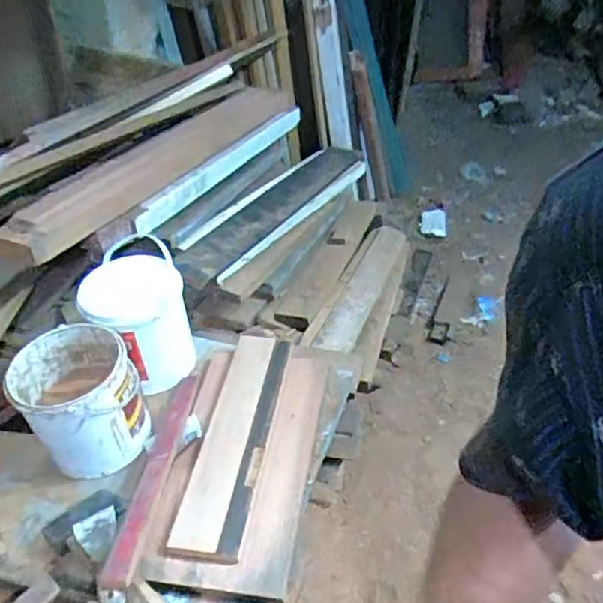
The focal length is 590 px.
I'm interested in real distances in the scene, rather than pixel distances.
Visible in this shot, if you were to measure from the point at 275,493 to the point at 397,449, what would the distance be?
0.772 meters

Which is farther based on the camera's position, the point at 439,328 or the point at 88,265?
the point at 439,328

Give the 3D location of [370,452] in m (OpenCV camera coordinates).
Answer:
(0.191, 0.415, 1.610)

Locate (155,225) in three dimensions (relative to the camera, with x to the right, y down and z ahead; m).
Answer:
(-0.317, -0.165, 1.272)

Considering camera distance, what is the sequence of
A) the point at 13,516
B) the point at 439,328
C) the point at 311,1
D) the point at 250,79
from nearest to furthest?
the point at 13,516, the point at 250,79, the point at 311,1, the point at 439,328

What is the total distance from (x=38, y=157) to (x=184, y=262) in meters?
0.332

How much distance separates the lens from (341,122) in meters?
2.212

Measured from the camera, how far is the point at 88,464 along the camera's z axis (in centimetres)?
97.3

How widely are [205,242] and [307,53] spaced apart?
930 mm

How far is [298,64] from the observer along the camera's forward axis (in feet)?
6.115

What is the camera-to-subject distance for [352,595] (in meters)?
1.336

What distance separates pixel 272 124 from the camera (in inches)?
66.48

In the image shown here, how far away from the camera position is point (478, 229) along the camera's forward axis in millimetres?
2751

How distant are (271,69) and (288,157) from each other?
263 mm

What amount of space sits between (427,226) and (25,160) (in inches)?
75.53

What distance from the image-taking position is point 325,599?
1.328 m

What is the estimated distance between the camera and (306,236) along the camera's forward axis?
1526 mm

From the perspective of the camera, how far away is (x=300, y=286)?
1.471 meters

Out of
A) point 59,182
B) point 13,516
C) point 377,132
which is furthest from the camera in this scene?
point 377,132

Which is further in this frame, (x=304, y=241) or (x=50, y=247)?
(x=304, y=241)

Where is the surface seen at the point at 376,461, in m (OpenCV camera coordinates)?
(0.203, 0.436, 1.595)

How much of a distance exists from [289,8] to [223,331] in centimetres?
104.6

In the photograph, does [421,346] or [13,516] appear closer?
[13,516]
